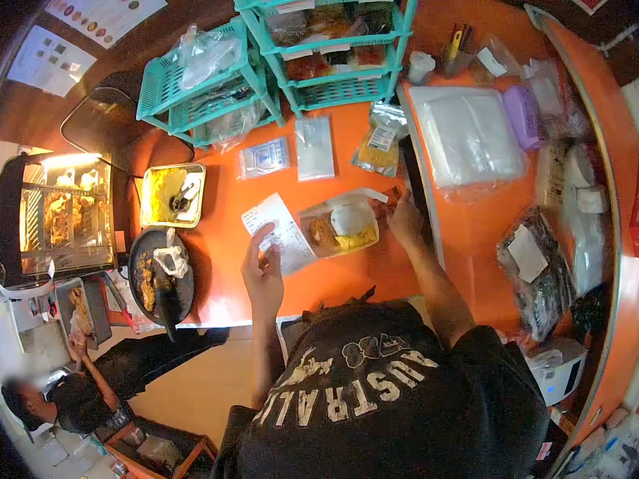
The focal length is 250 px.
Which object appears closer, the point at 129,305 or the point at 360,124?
the point at 360,124

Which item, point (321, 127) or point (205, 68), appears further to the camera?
point (321, 127)

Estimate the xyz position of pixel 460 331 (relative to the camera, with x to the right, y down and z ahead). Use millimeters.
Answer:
(249, 162, 359)

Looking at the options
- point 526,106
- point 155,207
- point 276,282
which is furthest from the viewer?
point 155,207

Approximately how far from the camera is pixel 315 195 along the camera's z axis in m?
0.66

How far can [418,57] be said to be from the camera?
457mm

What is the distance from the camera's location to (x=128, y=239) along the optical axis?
79.5 cm

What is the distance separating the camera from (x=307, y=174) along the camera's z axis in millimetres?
688

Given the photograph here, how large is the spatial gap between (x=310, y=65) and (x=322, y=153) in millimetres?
264

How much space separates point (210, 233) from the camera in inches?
28.89

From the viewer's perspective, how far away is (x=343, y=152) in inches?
26.63

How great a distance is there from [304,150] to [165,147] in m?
0.56

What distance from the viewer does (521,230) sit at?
1.477 ft

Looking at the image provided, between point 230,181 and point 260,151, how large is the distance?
0.426ft

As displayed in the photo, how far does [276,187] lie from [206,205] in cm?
25.5

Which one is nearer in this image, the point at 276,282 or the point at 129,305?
the point at 276,282

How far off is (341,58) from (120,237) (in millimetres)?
959

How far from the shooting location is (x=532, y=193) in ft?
1.58

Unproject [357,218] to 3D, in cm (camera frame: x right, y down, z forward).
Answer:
(10.1, -5.7, 64.1)

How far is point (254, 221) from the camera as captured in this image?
415 mm

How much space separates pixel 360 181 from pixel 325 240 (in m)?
0.19

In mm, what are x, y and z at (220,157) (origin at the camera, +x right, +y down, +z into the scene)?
(-335, -276, 748)

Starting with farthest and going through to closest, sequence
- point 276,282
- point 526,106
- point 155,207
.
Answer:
point 155,207, point 526,106, point 276,282
